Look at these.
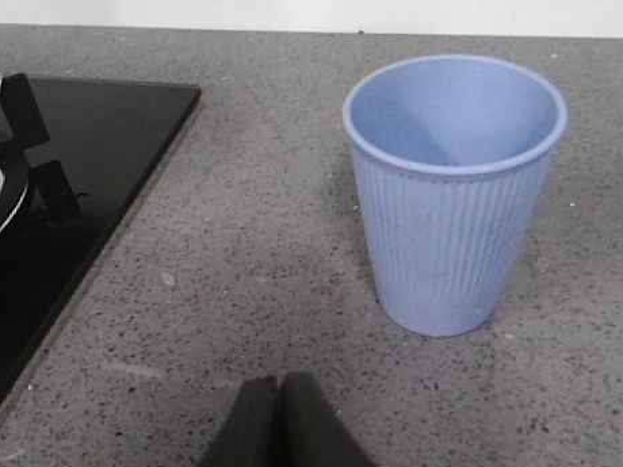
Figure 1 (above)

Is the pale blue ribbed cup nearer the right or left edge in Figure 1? right
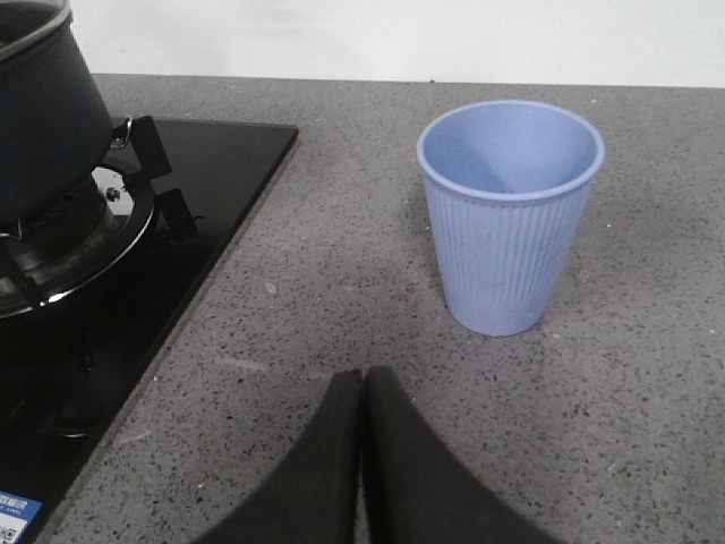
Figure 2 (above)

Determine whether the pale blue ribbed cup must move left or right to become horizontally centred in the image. left
